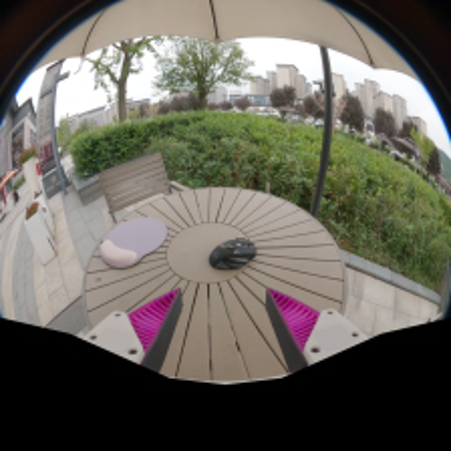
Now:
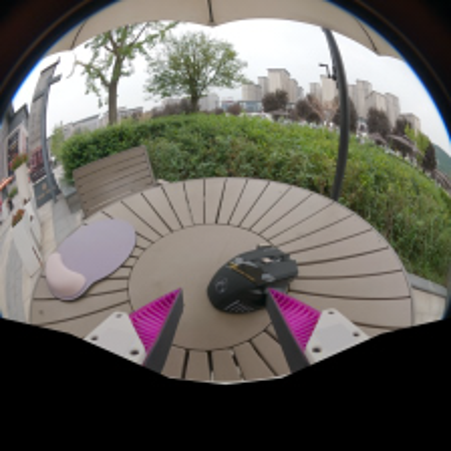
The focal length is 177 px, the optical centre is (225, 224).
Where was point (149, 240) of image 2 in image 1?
[175, 231]
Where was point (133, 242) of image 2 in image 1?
[166, 231]
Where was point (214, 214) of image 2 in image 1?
[215, 215]
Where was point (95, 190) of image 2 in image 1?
[119, 189]
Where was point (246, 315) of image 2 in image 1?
[227, 269]
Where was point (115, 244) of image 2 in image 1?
[154, 233]
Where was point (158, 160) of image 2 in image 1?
[167, 157]
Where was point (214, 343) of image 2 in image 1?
[210, 281]
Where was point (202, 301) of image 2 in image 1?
[206, 262]
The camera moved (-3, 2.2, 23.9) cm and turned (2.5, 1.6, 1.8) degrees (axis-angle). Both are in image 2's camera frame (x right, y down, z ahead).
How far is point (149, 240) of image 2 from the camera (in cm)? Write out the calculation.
In image 1: (175, 231)
Lens distortion: too large to triangulate
Depth by eye ≈ 32.4 cm
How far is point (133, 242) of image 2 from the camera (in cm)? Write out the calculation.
In image 1: (166, 231)
Lens distortion: too large to triangulate
Depth by eye ≈ 30.9 cm
